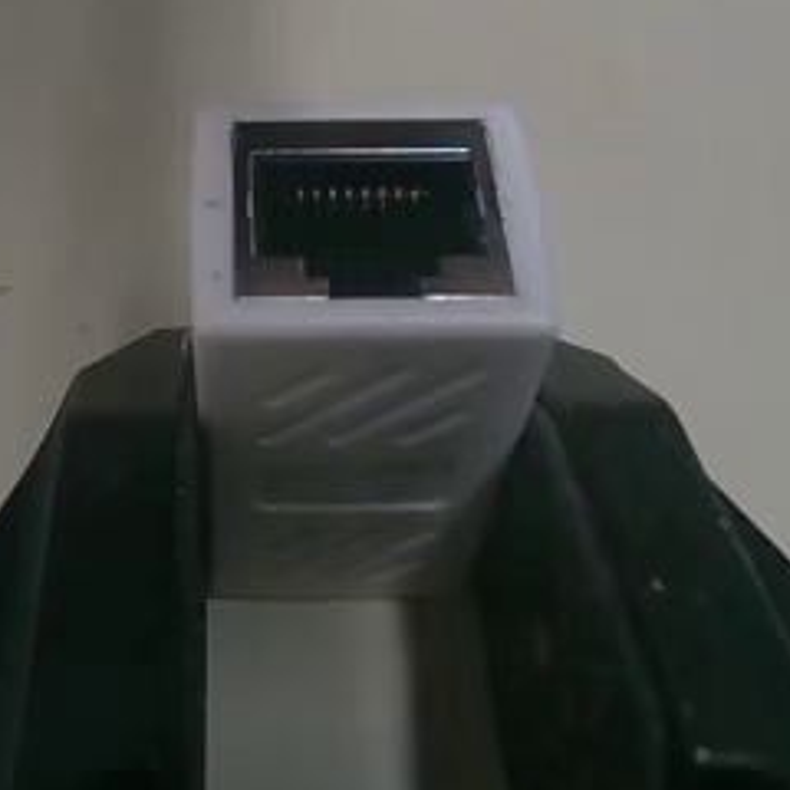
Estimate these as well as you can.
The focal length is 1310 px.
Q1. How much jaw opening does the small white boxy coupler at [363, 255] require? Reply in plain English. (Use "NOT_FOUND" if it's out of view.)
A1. From the image, the width of the small white boxy coupler at [363, 255] is estimated at 20 millimetres.

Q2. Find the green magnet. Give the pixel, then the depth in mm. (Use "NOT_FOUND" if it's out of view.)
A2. NOT_FOUND

